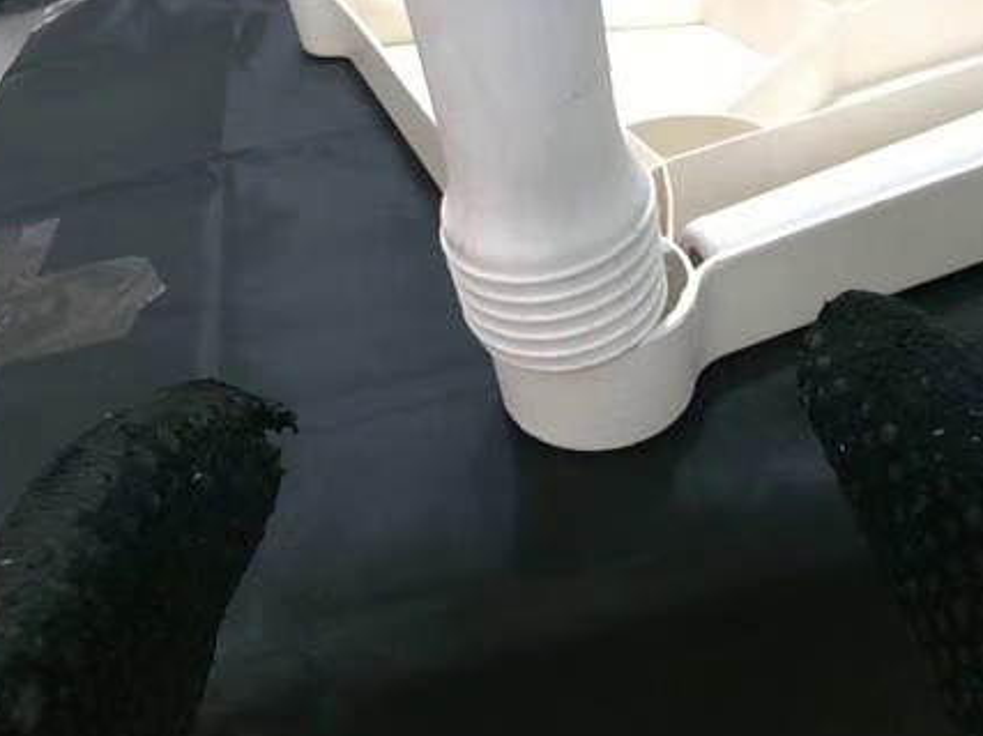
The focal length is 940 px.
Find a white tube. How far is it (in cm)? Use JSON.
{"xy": [546, 208], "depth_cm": 20.1}
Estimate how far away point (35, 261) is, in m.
0.381
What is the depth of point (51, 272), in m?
0.372
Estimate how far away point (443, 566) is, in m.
0.228
